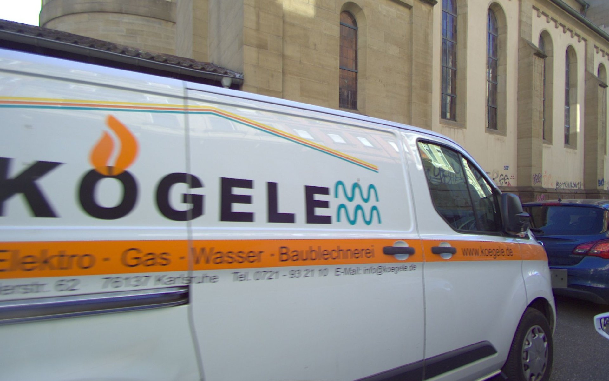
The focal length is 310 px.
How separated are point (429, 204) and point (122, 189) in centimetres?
158

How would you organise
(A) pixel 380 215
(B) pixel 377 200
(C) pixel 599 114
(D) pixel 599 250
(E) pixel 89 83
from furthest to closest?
(C) pixel 599 114 → (D) pixel 599 250 → (A) pixel 380 215 → (B) pixel 377 200 → (E) pixel 89 83

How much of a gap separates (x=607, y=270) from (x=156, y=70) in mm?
4982

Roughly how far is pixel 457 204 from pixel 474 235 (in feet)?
0.90

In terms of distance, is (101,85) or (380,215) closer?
(101,85)

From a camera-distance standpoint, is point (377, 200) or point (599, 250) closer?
point (377, 200)

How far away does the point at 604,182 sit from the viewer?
54.0 feet

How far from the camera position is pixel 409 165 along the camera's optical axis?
6.15 feet

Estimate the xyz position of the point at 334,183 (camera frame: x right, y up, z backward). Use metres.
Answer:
(0.14, 0.05, -1.56)

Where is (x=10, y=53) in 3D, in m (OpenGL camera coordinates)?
(-0.98, 0.44, -1.03)

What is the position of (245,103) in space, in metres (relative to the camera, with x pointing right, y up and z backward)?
(-0.24, 0.34, -1.23)

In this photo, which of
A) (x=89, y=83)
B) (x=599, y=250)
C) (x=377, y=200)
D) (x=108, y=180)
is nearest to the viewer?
(x=108, y=180)

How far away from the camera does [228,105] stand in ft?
4.48

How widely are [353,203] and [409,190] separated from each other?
400mm

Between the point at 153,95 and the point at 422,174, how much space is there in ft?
4.88

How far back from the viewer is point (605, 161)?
1652 centimetres

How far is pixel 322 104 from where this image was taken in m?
1.61

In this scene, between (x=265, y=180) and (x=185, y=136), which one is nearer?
(x=185, y=136)

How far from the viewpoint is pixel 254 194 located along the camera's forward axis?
112 cm

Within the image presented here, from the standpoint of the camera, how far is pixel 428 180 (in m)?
1.83

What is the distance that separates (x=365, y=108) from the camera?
65.9 inches

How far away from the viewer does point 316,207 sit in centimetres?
143

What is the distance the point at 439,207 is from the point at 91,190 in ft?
5.58
